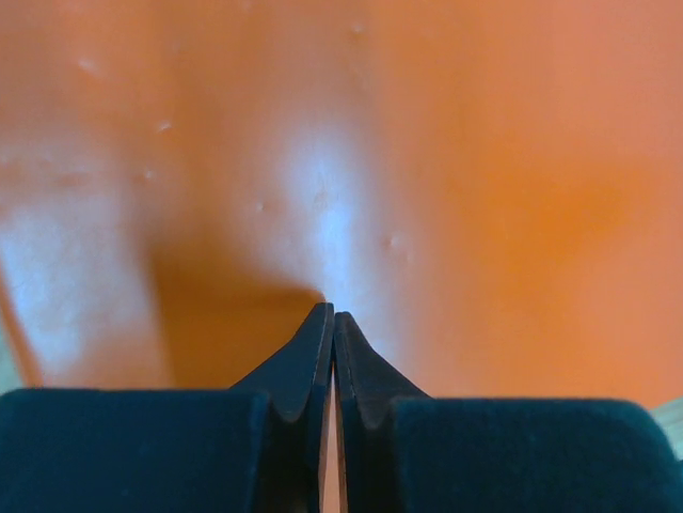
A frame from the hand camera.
Work out how far the spot at <26, 75> is from the camera's viewpoint.
=> About 11.8 cm
Which is closer to the camera if you compare the spot at <497, 235> and the spot at <77, 138>?
=> The spot at <77, 138>
What margin of depth does the spot at <630, 228> have over the spot at <53, 326>?
=> About 5.9 cm
what's the real distance the spot at <53, 326> to the spot at <26, 75>
=> About 6.9 cm
how far away is the spot at <670, 253> from the camera in this shot
=> About 19.9 cm
Would the spot at <402, 115> be more than 30 cm from the camera in this shot? Return a boolean.
=> False
how far is the spot at <402, 115> from the spot at <77, 138> in real life
=> About 9.8 cm
